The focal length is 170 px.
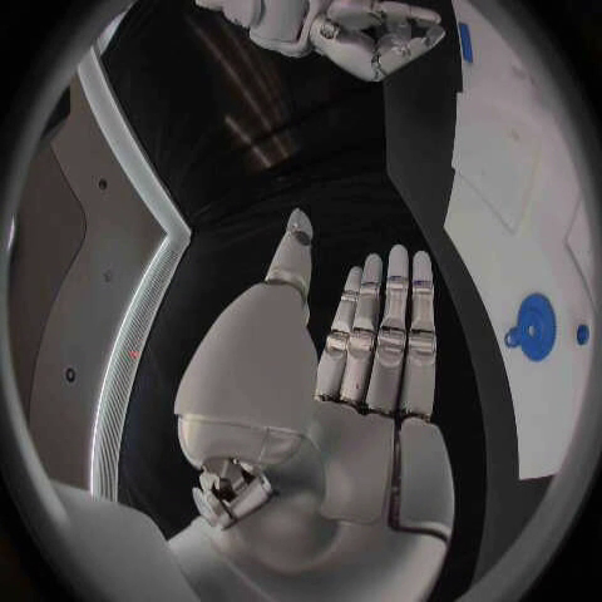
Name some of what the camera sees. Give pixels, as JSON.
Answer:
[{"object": "disc", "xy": [537, 329]}]

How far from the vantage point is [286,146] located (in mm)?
977

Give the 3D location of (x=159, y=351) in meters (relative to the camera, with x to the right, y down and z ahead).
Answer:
(-1.025, 0.293, 0.948)

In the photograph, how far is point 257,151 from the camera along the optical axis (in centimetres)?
100.6

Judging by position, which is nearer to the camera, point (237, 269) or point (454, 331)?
point (454, 331)

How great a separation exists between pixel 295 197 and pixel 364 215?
54.1 cm

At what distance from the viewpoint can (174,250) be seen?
4.414 ft

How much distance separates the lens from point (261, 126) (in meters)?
0.880

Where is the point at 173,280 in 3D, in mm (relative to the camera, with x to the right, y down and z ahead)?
(-1170, -148, 1282)

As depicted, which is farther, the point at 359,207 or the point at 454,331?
the point at 359,207

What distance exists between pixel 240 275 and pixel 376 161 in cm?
110.2

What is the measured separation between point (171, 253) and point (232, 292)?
3.165ft

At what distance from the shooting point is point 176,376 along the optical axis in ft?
2.652

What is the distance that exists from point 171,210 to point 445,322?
213.1cm

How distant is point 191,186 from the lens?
118.6cm

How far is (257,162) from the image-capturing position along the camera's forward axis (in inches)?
41.93

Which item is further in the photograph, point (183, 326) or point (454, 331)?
point (183, 326)

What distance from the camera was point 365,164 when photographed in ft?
3.299
